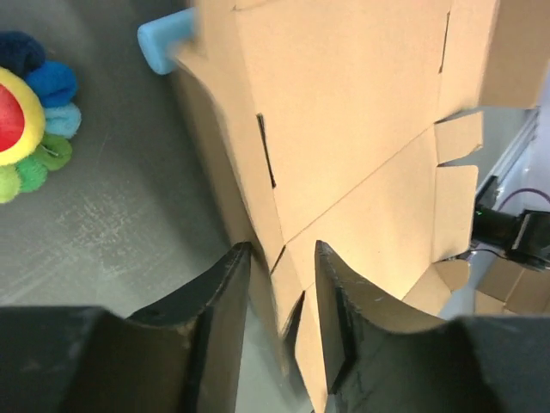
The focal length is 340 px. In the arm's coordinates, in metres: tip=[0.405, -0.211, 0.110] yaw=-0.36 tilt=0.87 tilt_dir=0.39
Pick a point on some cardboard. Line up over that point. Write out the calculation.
Cardboard: at (318, 101)
Spot straight below the gripper: (190, 203)
Gap right in the picture ~ 0.105 m
Gap up in the picture ~ 0.060 m
Picture right, in the arm's axes = (cos(yaw), sin(yaw)) = (cos(-0.36), sin(-0.36)) = (0.936, -0.352)
Picture up, in the arm's axes = (-sin(yaw), cos(yaw)) = (0.352, 0.936)
Move = gap right * picture right + gap up * picture up = 0.105 * (0.936, -0.352) + 0.060 * (0.352, 0.936) = (0.119, 0.019) m
Target = tip + move = (0.405, -0.211) + (0.119, 0.019) = (0.524, -0.192) m
Distance to move = sqrt(0.119**2 + 0.019**2) = 0.121 m
Lined up already (within 0.02 m)? 0.121 >= 0.02, so no
